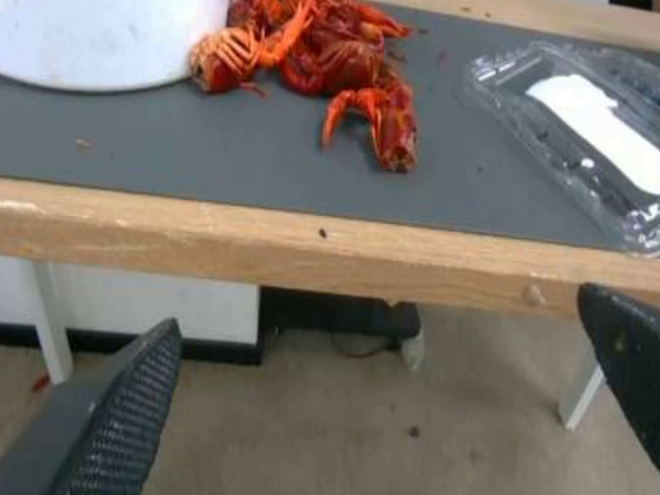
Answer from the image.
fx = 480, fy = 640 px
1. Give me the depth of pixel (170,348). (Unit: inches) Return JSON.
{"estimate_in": 4.4}
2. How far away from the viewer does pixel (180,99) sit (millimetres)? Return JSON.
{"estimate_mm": 336}
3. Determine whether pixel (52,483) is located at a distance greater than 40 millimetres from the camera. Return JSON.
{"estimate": true}
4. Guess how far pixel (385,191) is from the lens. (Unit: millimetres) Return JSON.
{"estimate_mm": 292}
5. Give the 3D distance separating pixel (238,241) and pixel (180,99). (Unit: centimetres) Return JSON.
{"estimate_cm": 13.0}
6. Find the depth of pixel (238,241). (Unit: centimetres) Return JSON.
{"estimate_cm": 24.5}
